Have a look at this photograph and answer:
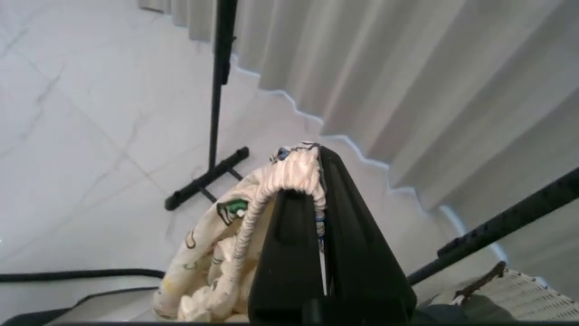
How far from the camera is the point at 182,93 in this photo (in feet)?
4.51

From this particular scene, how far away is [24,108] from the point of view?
1.11 metres

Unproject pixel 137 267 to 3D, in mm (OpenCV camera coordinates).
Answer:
(-452, 314, 871)

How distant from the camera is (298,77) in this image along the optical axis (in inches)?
56.13

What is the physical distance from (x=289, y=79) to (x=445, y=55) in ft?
2.40

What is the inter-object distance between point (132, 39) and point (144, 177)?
2.916 feet

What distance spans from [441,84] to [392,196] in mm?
521

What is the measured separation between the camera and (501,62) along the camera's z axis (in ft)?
2.83

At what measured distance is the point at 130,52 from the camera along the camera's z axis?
1462 mm

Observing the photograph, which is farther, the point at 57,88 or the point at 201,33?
the point at 201,33

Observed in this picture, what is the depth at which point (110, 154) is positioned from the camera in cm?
108.5

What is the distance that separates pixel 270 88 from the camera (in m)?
1.53

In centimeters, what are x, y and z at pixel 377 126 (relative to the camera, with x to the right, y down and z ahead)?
(39.9, -16.4, 127.6)

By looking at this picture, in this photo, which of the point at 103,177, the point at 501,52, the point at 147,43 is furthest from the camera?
the point at 147,43

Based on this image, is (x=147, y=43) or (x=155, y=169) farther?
(x=147, y=43)

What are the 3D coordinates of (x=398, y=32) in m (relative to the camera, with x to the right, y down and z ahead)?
(0.402, -0.474, 1.038)

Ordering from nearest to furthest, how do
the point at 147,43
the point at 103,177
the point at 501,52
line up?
the point at 501,52, the point at 103,177, the point at 147,43

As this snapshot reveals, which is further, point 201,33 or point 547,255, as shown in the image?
point 201,33

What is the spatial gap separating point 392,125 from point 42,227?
1.28 m

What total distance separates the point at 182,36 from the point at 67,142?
35.24 inches

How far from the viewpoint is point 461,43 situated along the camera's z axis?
3.031ft

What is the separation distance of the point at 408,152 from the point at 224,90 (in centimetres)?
92.4

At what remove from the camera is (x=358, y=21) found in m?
1.11
